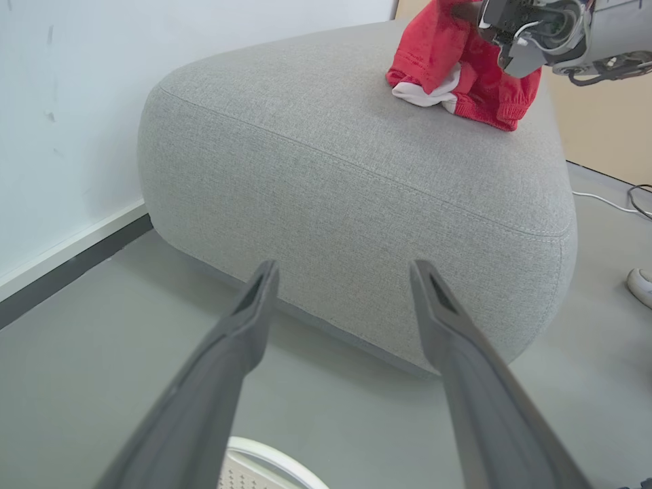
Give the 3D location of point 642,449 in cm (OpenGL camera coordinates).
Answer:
(51.3, -33.3, -46.1)

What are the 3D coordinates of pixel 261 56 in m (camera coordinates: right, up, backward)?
(-0.085, 0.254, -0.451)

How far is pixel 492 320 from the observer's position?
332 mm

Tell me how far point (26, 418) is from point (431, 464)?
517 millimetres

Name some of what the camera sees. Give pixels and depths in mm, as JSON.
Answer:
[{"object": "dark skirting strip", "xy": [41, 287], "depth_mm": 497}, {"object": "white wall", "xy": [10, 101], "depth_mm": 384}]

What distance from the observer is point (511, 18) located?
0.274m

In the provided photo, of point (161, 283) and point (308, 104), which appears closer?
point (308, 104)

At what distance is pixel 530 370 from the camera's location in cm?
54.5

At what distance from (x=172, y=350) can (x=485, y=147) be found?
498mm

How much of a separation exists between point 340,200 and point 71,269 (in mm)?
469

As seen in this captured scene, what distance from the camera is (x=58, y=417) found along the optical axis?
0.397 m

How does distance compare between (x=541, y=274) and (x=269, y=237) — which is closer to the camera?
(x=541, y=274)

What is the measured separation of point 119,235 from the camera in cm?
59.0

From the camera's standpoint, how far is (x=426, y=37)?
1.099 feet

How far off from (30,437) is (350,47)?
68.8 centimetres

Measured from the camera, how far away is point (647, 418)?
0.503 meters

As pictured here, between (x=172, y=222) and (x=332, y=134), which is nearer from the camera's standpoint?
(x=332, y=134)

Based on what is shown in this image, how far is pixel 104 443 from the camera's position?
1.265ft
